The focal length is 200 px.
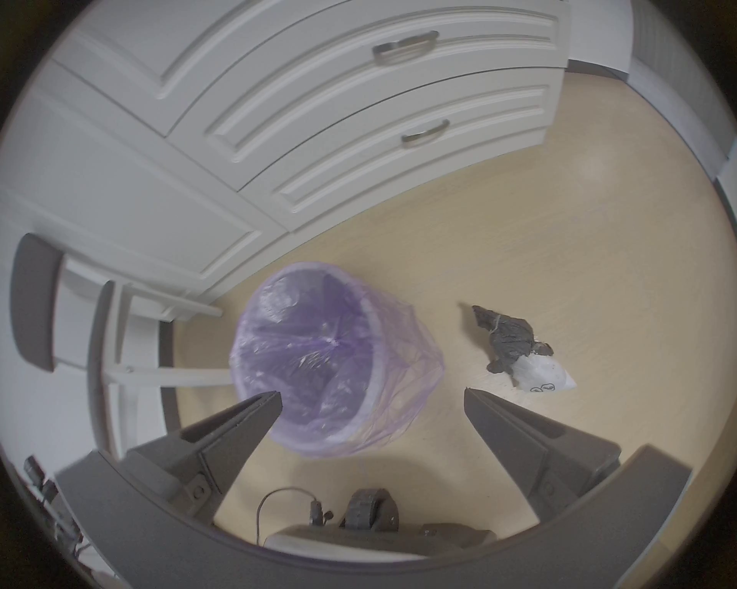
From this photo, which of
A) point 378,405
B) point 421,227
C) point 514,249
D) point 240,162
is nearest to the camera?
point 378,405

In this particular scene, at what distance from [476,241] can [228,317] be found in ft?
2.716

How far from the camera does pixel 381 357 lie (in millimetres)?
184

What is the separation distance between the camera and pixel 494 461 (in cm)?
28.6

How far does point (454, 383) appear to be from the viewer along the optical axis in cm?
36.1

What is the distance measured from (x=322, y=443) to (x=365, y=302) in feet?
0.510

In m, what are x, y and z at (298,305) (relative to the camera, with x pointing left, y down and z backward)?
(0.099, 0.015, -0.272)

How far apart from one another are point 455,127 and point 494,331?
0.423 meters

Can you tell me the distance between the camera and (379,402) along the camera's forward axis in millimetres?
178

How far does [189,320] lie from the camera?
2.490 feet

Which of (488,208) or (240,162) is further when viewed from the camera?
(488,208)

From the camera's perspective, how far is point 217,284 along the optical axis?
1.989 ft

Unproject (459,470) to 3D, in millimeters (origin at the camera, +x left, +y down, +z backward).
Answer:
(-189, 363, -305)

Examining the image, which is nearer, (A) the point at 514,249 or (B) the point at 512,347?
(B) the point at 512,347

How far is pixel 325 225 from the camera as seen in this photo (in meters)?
0.541

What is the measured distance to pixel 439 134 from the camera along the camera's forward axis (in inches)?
13.53

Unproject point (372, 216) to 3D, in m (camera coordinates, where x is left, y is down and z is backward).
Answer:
(-0.011, -0.214, -0.521)

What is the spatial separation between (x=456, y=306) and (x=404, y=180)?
1.104ft

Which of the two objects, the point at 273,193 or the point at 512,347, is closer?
the point at 512,347

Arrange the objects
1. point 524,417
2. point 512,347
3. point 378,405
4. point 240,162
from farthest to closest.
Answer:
point 240,162
point 512,347
point 378,405
point 524,417

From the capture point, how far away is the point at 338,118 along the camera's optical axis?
0.898 feet

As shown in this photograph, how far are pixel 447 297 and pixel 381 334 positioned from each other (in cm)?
27.0

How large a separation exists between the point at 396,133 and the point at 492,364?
19.42 inches
